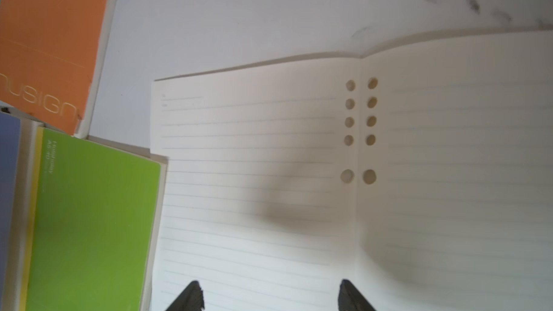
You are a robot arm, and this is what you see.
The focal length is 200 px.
- Putting the lined page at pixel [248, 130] and the notebook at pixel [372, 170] in a lunchbox without changing their sideways order in the image, on which side does the notebook end up: left or right?
= right
- Would moving the lined page a bit to the left, as the camera sees it, bring it sideways closer to the notebook?
= no
- A crop window starts centred on the image; to move it farther from the green cover at pixel [99, 184], should it slide right or left?
= right
